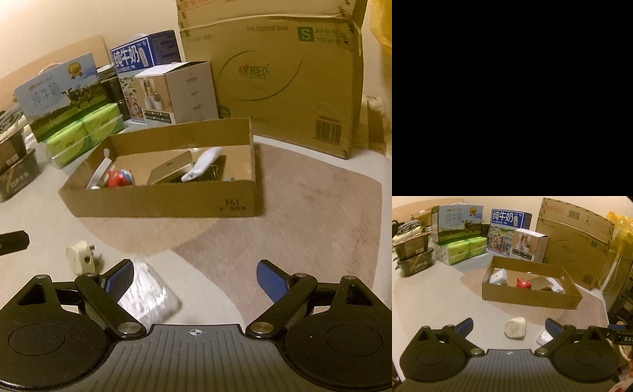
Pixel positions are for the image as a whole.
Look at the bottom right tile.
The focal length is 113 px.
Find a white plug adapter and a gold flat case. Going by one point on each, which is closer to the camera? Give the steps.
White plug adapter: pixel (515, 329), depth ≈ 24.3 cm
Gold flat case: pixel (541, 282), depth ≈ 40.6 cm
Depths: 24.3 < 40.6
Closer: white plug adapter
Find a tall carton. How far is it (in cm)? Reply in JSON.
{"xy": [573, 246], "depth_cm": 45.3}
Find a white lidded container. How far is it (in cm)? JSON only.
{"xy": [497, 276], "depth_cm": 37.4}
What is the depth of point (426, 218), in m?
0.75
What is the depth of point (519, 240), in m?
0.47
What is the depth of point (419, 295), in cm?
30.0
